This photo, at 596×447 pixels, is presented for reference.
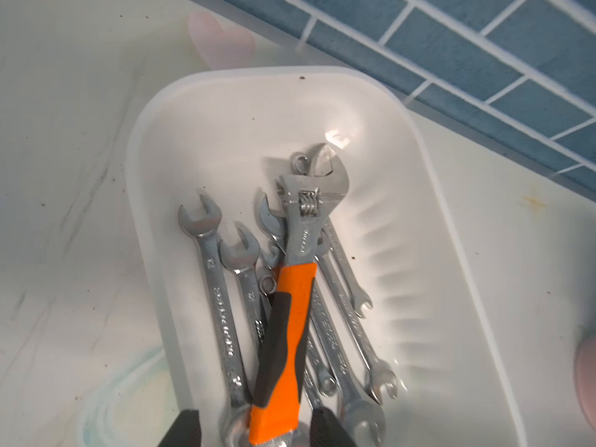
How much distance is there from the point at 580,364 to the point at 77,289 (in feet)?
1.387

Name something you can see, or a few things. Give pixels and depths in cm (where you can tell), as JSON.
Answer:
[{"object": "adjustable wrench", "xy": [290, 313], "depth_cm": 16.6}, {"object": "white storage box", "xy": [253, 73]}]

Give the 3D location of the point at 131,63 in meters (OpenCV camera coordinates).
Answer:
(-0.116, -0.103, 0.192)

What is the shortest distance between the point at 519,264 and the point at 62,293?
378 mm

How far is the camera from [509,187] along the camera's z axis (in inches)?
12.97

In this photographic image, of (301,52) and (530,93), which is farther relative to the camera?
(530,93)

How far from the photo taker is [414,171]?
19.5cm

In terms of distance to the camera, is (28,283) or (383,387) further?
(383,387)

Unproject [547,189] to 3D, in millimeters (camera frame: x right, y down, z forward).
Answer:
(261, -31, 355)

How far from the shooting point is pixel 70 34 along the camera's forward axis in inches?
7.05

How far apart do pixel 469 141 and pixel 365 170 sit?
163 millimetres

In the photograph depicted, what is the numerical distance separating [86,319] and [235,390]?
95 mm

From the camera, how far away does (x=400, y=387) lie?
21.3cm

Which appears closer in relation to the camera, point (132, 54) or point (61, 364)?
point (61, 364)

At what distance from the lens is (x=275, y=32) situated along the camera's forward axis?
0.891 ft

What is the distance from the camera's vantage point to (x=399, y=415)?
0.207 meters

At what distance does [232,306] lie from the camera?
176 millimetres

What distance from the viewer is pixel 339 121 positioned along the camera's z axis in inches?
8.16
